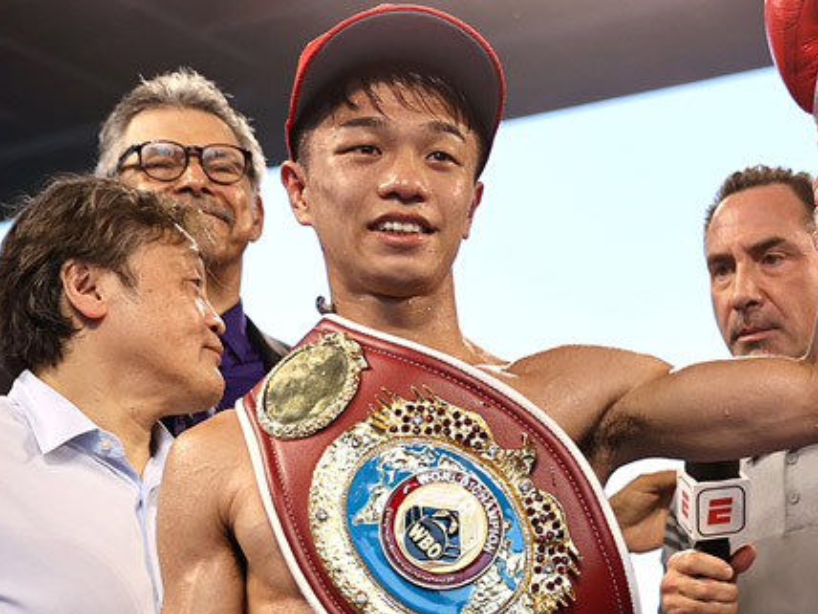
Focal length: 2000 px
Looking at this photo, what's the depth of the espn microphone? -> The espn microphone sits about 6.0 feet away.
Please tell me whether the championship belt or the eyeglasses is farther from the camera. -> The eyeglasses lies farther out.
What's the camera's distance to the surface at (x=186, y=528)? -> It's about 5.1 feet away.
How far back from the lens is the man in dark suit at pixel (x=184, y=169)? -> Maybe 7.3 feet.
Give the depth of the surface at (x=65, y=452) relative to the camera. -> 5.9 feet.
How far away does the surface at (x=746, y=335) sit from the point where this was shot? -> The surface at (x=746, y=335) sits about 7.1 feet away.
